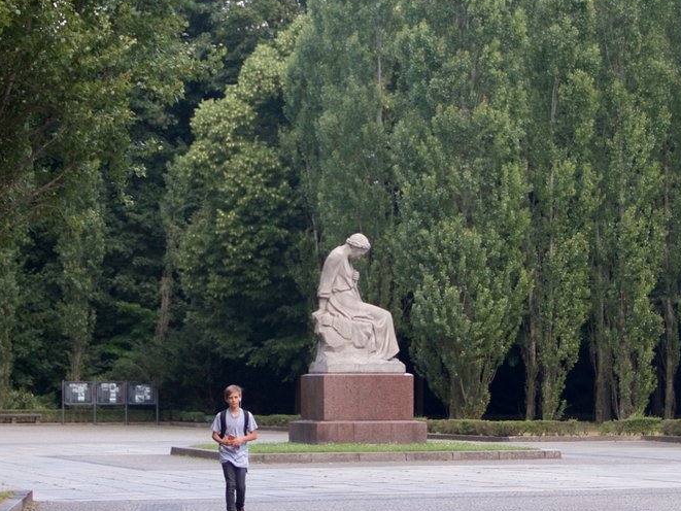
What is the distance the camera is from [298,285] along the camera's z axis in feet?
142

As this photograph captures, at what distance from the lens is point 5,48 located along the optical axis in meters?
12.3

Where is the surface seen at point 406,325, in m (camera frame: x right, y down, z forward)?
(1.91, 2.01, 39.87)

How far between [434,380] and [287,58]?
1345 centimetres

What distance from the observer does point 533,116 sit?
128 feet

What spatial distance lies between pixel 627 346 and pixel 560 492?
22.6 metres

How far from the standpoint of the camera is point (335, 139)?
135 feet

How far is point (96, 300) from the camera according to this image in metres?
51.6

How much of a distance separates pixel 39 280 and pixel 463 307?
2075 cm

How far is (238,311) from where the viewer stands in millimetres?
45573

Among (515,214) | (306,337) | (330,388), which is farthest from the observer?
(306,337)

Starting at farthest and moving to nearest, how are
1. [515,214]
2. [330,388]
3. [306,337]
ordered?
[306,337], [515,214], [330,388]

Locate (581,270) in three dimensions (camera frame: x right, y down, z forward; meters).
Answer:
(6.56, 0.41, 37.57)

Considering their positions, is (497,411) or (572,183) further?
(497,411)

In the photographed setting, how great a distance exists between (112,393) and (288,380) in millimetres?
6066

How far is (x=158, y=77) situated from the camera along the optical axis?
14.2 meters

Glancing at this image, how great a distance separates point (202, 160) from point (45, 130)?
104ft

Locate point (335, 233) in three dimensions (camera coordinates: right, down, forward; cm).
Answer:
(-15, -65, 4059)

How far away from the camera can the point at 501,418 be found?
44.5 m

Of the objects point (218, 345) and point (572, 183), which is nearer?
point (572, 183)

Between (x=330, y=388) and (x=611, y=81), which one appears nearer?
(x=330, y=388)

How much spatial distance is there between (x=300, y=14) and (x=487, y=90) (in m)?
12.9

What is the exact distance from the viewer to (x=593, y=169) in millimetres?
38871
